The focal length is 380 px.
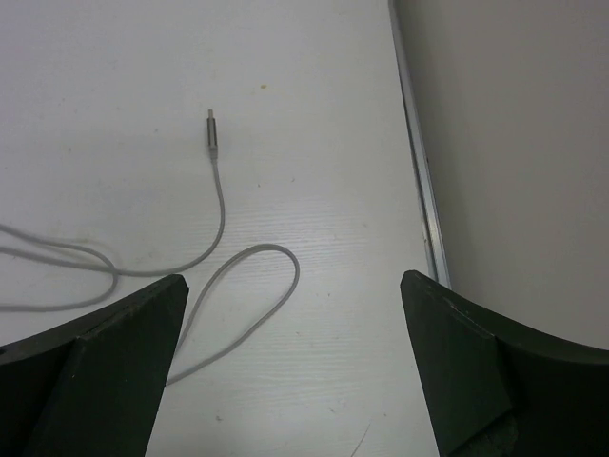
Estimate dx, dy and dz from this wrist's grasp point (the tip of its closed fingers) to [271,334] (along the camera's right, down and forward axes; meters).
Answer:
(-0.028, 0.081, 0.215)

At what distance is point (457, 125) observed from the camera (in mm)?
422

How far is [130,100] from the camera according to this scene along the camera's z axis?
405 mm

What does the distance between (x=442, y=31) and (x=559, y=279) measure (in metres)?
0.312

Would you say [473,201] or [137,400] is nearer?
[137,400]

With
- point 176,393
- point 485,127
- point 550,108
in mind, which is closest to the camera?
point 550,108

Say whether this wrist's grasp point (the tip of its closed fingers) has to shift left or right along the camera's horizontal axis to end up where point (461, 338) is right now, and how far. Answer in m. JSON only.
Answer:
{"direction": "right", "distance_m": 0.044}

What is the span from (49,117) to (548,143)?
474mm

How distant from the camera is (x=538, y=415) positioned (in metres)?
0.063

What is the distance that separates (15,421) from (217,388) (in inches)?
11.98

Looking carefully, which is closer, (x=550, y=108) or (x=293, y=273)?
(x=550, y=108)

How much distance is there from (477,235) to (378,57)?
0.253m

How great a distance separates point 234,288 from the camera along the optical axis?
0.370 meters

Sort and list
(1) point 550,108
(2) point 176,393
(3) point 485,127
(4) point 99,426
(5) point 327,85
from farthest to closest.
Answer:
(5) point 327,85
(3) point 485,127
(2) point 176,393
(1) point 550,108
(4) point 99,426

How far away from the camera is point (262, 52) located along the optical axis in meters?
0.447

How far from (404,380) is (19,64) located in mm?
519

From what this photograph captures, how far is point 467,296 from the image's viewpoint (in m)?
0.422

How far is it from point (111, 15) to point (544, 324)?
1.808ft

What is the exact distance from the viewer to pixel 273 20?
1.514 ft

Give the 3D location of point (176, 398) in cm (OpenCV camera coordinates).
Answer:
(-11.7, 15.1, 33.7)

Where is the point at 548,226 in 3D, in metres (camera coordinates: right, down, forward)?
(0.201, -0.004, 0.309)

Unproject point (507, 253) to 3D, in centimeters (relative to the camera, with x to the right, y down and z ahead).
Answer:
(19.3, 2.2, 35.8)

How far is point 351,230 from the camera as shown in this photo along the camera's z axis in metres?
0.406

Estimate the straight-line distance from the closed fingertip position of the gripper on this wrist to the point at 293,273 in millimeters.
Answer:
236

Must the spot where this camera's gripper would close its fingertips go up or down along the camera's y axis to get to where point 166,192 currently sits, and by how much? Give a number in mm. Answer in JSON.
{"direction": "up", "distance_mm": 59}

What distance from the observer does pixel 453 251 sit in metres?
0.441

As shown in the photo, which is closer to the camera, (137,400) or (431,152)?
(137,400)
